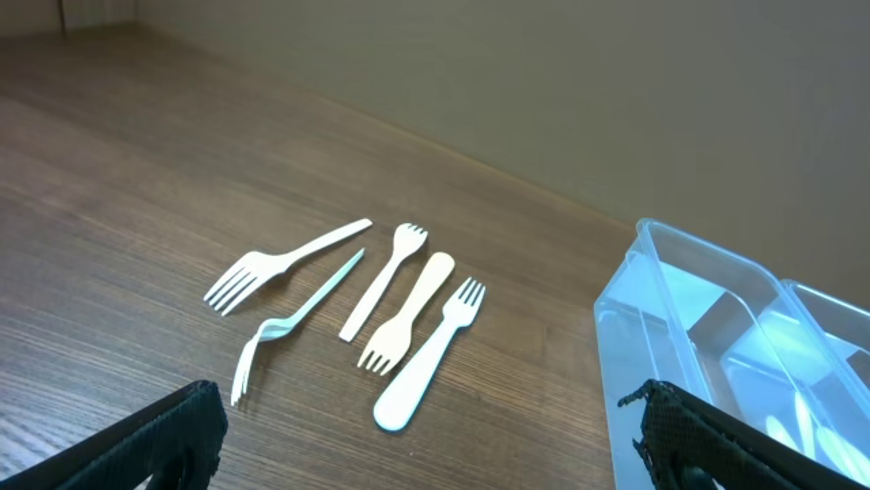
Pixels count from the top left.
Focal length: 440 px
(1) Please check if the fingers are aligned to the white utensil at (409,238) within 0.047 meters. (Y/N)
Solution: N
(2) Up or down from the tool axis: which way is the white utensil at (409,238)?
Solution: down
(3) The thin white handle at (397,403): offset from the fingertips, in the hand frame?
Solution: left by 0.024 meters, down by 0.138 meters, forward by 0.134 meters
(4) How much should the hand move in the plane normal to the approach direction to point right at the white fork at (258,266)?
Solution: left by 0.126 meters, down by 0.079 meters
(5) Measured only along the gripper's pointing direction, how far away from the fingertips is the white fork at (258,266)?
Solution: 0.205 meters
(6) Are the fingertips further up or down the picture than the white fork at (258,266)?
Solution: down
